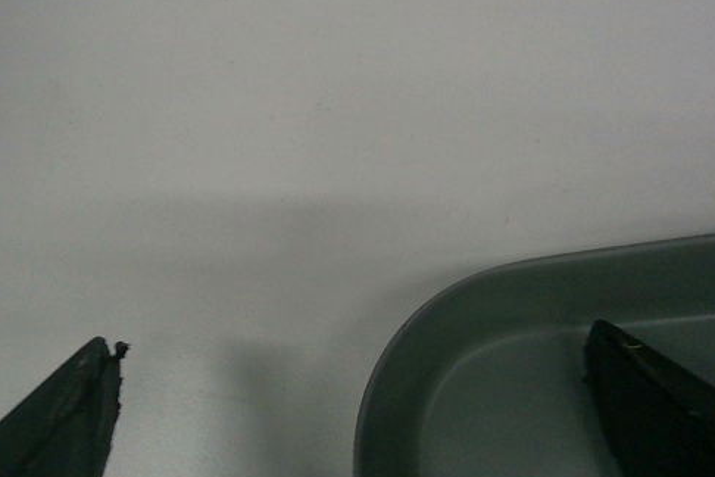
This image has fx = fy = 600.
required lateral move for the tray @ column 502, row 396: right
